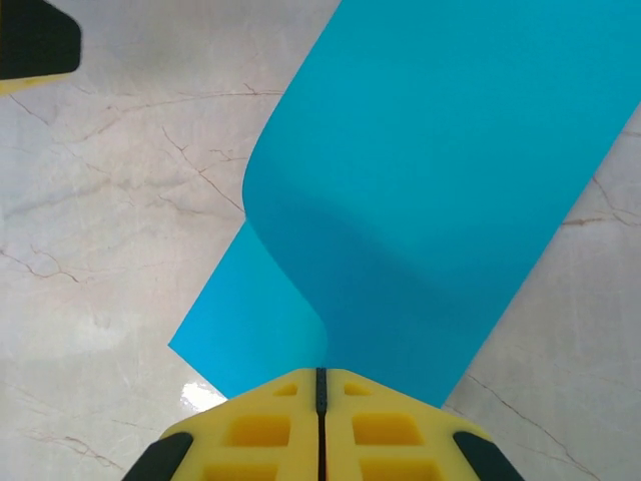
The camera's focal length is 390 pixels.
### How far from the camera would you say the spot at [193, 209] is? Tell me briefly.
In camera coordinates, the spot at [193, 209] has a depth of 16.3 centimeters.

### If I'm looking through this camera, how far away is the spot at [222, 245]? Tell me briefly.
Along the camera's viewing axis, the spot at [222, 245] is 15.6 centimeters out.

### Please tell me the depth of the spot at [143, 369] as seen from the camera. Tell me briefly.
Relative to the camera, the spot at [143, 369] sits at a depth of 15.9 centimeters.

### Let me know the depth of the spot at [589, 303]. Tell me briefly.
The camera sees the spot at [589, 303] at a depth of 11.6 centimeters.

